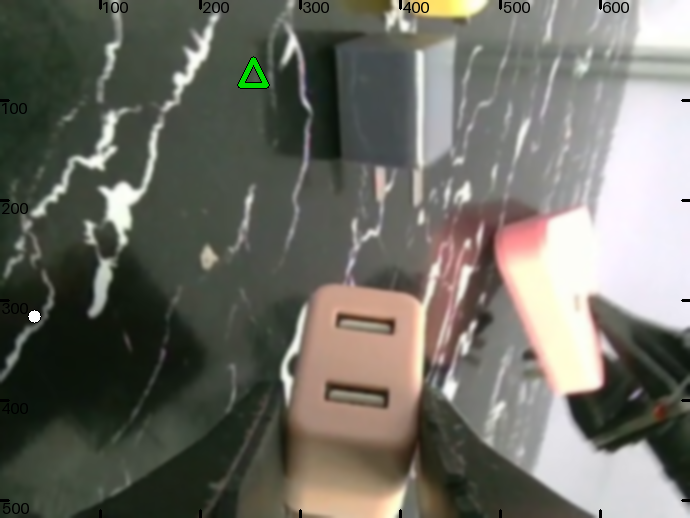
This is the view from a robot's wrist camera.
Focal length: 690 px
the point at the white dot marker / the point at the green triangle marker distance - 7.9 centimeters
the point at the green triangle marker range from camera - 16.7 centimeters
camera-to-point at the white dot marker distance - 12.0 centimeters
